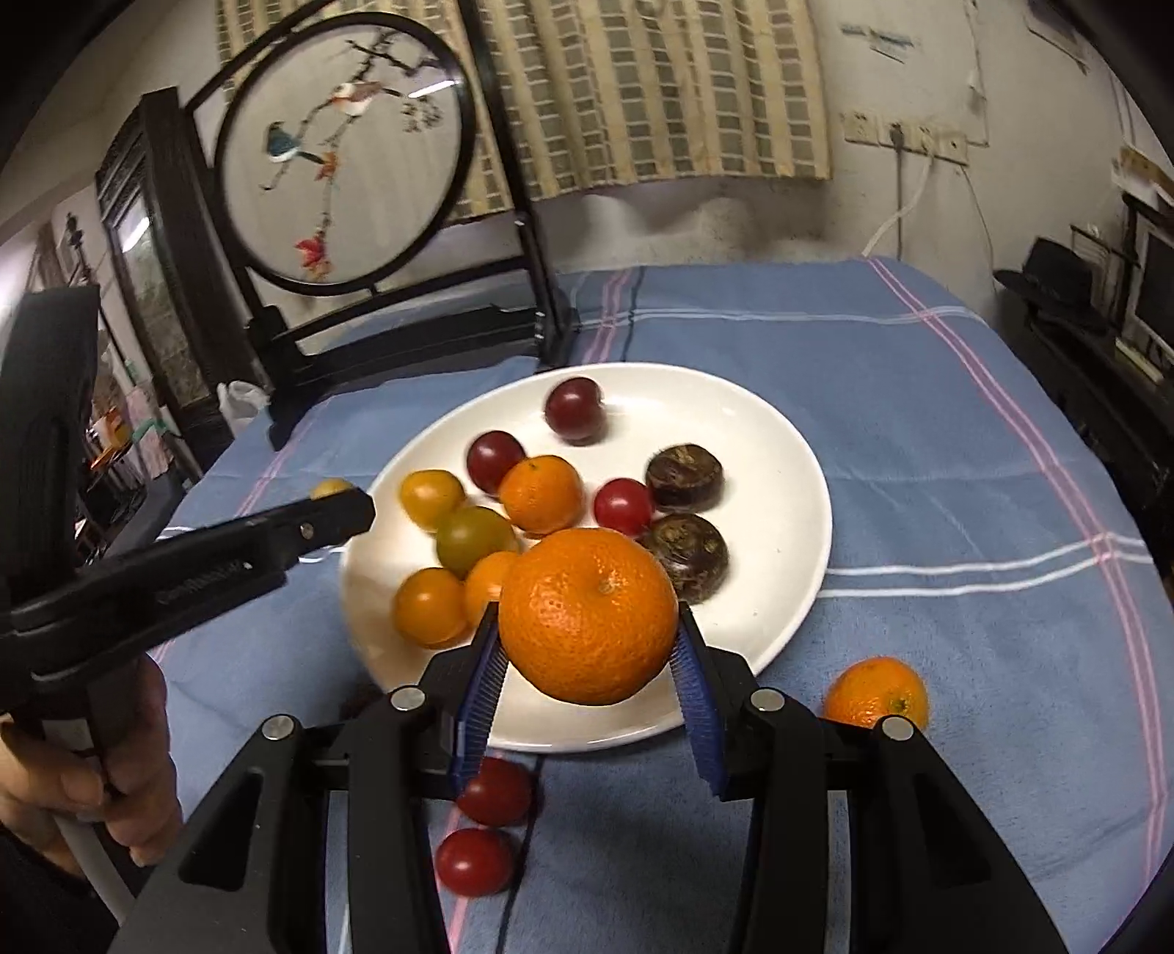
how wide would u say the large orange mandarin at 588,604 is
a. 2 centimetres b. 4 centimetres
b
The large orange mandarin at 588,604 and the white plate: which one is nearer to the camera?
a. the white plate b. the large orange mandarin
b
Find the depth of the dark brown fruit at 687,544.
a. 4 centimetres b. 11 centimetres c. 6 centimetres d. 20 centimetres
d
